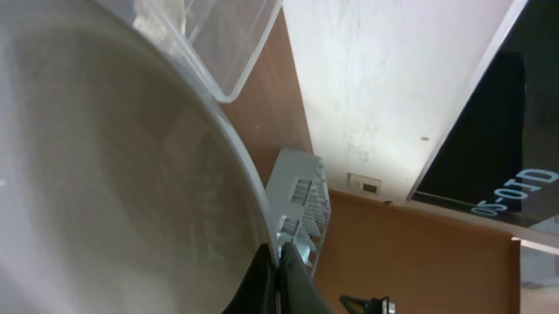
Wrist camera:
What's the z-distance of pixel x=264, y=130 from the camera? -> 580 mm
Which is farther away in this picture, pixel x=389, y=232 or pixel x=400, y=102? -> Pixel x=389, y=232
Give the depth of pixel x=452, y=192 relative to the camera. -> 929 mm
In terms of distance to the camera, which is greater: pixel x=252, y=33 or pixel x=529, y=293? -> Pixel x=529, y=293
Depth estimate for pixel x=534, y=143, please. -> 624 mm
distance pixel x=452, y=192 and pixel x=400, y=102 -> 462 mm
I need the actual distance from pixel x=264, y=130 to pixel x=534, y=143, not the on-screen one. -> 599 mm
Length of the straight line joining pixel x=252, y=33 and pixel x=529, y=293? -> 1418 mm
